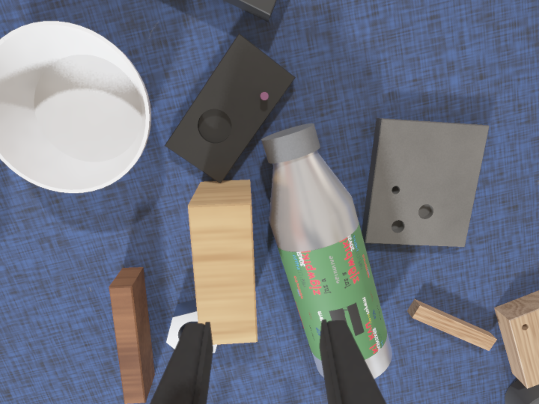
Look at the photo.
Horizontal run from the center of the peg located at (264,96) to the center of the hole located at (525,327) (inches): 9
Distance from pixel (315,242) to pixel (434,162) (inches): 4
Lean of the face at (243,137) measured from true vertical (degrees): 90
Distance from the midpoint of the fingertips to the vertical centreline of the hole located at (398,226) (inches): 4
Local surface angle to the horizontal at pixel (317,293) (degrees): 27
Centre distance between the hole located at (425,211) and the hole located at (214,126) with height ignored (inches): 6
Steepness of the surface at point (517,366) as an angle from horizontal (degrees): 90
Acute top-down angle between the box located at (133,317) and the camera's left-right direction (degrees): 89
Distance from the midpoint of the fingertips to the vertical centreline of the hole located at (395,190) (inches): 4
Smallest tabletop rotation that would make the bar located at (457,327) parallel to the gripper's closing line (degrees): 27
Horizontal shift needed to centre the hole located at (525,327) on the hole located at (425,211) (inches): 4
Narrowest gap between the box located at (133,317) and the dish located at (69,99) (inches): 2
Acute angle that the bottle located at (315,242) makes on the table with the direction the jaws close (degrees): 73
